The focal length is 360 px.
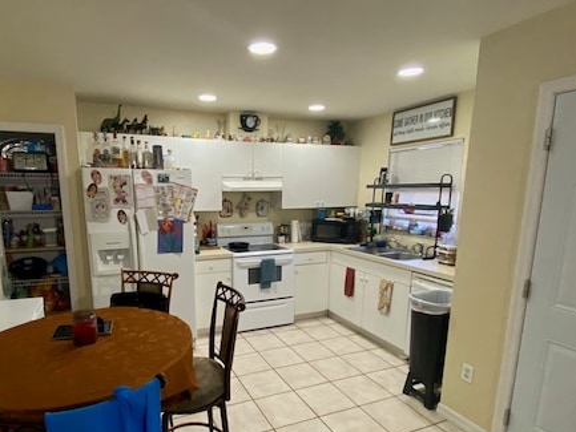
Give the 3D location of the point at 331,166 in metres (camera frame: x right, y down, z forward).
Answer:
(0.50, -0.57, 4.55)

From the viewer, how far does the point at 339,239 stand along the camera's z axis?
4495 mm

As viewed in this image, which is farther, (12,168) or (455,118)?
(455,118)

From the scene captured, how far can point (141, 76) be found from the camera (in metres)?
2.76

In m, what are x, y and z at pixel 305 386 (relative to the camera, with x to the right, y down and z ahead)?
(0.13, 1.38, 2.79)

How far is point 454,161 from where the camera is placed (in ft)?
11.9

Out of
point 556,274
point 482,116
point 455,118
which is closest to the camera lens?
point 556,274

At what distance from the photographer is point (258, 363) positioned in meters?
3.12

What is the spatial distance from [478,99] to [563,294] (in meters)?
1.19

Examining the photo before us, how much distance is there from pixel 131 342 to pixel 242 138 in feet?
9.49

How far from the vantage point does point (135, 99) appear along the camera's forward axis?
3435 millimetres

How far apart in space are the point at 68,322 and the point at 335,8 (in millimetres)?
2088

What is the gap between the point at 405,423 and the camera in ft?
7.91

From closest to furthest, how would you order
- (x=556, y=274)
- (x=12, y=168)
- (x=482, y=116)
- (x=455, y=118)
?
1. (x=556, y=274)
2. (x=482, y=116)
3. (x=12, y=168)
4. (x=455, y=118)

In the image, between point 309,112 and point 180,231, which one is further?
point 309,112

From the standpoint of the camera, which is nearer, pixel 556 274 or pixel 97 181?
pixel 556 274

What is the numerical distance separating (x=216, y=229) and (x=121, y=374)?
294 centimetres

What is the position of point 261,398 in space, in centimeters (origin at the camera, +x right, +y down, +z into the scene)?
(-21, 139, 259)

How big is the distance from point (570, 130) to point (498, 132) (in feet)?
1.14

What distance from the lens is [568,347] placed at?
1.95m

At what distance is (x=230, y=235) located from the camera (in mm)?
4264

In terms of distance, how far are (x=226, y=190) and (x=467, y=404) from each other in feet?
9.50

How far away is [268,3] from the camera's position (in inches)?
70.3
